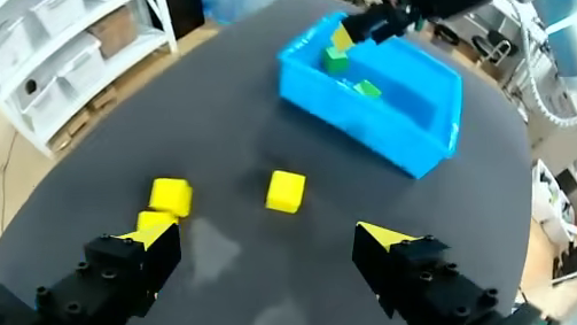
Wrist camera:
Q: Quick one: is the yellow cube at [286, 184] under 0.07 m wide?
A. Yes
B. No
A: A. Yes
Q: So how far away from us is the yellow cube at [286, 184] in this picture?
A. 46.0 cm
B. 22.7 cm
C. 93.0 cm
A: B. 22.7 cm
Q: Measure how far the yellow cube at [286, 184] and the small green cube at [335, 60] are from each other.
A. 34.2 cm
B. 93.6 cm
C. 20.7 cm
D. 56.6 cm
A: C. 20.7 cm
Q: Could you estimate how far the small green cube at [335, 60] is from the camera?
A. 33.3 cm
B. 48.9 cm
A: A. 33.3 cm
